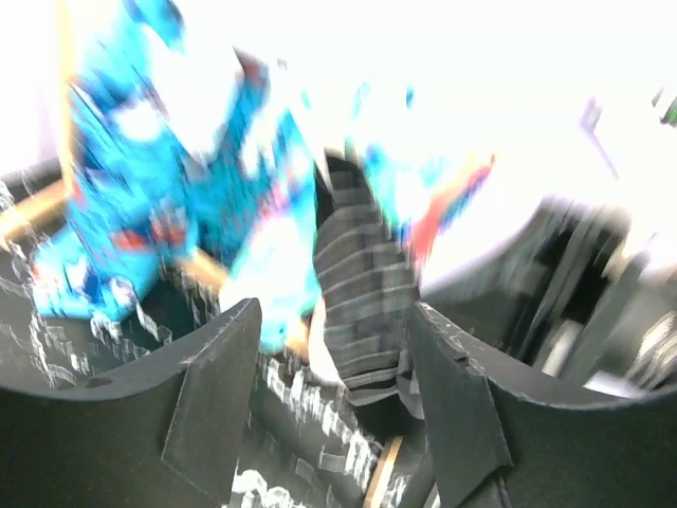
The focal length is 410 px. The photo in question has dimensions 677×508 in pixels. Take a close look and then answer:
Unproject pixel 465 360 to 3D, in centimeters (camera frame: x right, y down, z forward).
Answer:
(2.8, 2.2, 9.0)

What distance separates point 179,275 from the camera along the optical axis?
59.9 centimetres

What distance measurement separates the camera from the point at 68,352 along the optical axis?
19.10 inches

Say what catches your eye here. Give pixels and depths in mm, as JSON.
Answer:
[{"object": "striped sock", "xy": [360, 286], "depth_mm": 222}]

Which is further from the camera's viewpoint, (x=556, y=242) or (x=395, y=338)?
(x=395, y=338)

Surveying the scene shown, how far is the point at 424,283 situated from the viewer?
215 mm

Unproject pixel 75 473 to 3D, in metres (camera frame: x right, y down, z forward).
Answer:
(-0.031, 0.025, 0.048)

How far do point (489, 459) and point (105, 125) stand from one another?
1.083 feet

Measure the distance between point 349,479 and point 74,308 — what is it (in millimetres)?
415

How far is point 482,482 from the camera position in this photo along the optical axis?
7.5 centimetres

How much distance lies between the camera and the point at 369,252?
0.717 ft

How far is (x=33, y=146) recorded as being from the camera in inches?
22.84

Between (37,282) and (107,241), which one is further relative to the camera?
(37,282)

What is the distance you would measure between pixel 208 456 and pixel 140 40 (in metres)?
0.277

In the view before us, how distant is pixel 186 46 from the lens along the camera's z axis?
0.909 feet

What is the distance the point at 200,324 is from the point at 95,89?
1.174ft

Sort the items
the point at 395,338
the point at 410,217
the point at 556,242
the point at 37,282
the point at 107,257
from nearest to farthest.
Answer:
the point at 556,242, the point at 395,338, the point at 410,217, the point at 107,257, the point at 37,282

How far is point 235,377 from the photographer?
0.108 meters
